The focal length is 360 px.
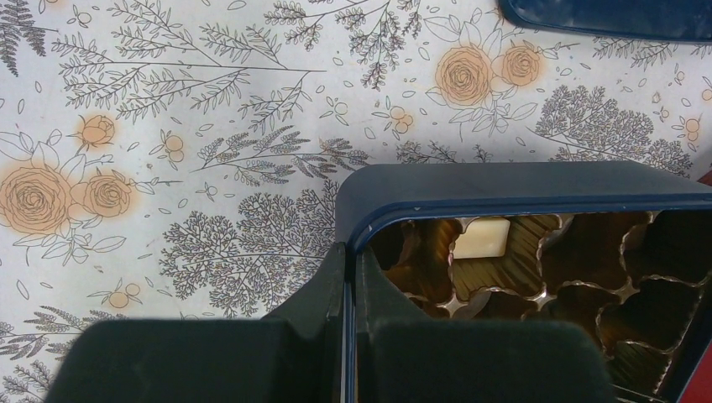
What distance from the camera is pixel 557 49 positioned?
24.4cm

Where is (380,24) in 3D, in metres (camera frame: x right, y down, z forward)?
(0.015, -0.115, 0.229)

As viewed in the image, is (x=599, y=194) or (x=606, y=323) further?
(x=606, y=323)

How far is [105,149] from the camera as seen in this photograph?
218 mm

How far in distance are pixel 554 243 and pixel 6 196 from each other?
317mm

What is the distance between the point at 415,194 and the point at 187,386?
0.117 meters

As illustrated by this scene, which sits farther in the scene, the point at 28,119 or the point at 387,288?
the point at 28,119

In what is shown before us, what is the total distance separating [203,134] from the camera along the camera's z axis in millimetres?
223

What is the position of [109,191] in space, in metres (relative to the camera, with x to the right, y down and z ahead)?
(-0.153, -0.008, 0.221)

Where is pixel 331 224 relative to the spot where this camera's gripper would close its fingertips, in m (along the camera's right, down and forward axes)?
(-0.015, -0.006, 0.089)

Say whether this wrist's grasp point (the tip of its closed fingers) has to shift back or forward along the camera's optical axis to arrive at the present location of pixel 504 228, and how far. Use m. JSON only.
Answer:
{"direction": "forward", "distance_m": 0.031}

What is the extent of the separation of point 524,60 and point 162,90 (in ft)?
0.769

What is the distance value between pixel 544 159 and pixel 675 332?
12.4 cm

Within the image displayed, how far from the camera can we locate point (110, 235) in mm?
223

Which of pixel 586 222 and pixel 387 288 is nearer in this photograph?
pixel 387 288

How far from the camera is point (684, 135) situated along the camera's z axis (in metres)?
0.263

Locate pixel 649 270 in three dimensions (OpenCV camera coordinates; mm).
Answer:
(145, 33, 178)

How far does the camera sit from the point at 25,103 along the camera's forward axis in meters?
0.210

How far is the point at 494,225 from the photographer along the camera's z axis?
0.586 feet

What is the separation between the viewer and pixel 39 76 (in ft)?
0.687

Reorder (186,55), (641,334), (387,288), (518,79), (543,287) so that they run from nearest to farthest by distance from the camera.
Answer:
(387,288) < (543,287) < (641,334) < (186,55) < (518,79)

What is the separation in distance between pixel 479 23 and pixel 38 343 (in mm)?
350

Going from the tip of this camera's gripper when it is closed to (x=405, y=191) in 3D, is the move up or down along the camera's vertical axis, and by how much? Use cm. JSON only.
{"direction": "up", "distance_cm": 2.4}

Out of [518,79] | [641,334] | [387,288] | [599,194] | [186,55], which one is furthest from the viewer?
[518,79]

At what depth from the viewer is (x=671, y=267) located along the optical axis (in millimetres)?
177

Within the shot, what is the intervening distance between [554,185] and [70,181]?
266 mm

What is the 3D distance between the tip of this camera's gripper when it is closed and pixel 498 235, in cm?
8.0
